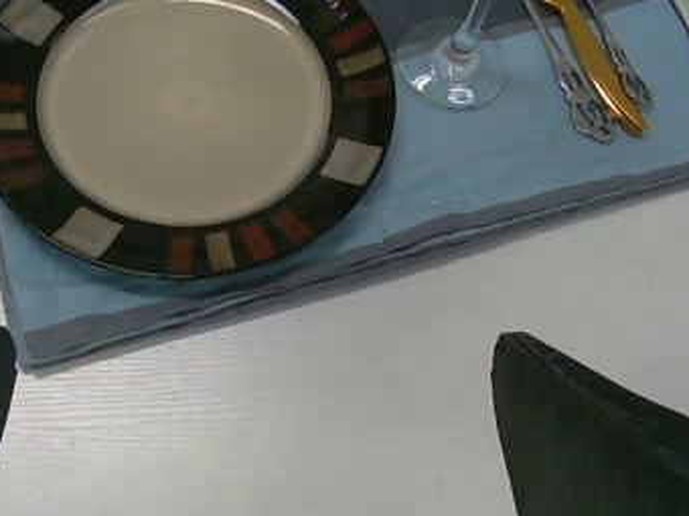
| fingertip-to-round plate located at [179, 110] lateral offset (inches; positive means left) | 1.9 |
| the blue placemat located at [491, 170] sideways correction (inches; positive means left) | -4.7 |
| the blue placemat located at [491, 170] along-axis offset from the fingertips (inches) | 8.8 |
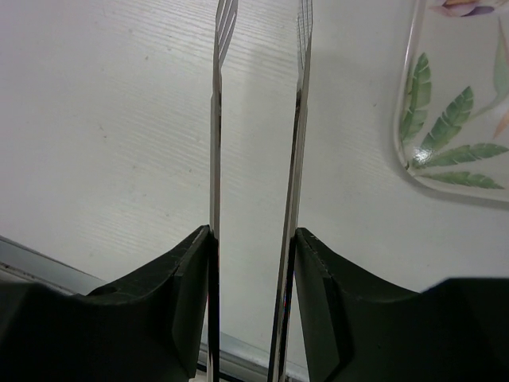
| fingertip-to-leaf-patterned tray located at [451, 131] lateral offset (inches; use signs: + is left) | -5.7 |
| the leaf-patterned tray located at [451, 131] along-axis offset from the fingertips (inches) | 3.9 |
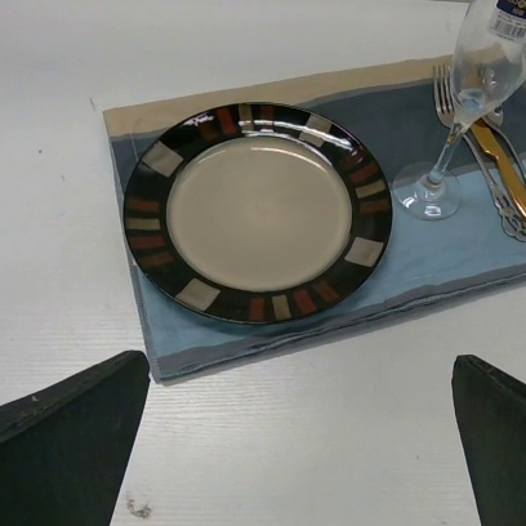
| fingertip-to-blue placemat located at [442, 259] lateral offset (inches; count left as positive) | -4.4 |
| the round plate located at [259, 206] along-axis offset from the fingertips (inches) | 10.2 |
